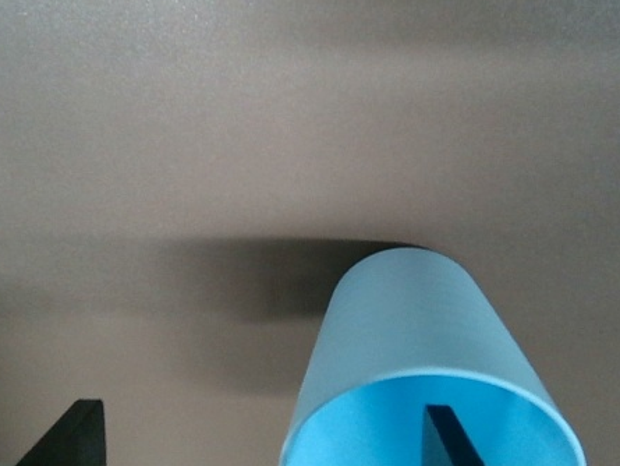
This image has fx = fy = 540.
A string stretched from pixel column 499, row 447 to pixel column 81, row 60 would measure 188 mm.
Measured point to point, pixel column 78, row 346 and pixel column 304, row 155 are 133 mm apart.
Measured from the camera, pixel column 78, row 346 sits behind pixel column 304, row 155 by 44 mm.
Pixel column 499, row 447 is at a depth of 173 mm.
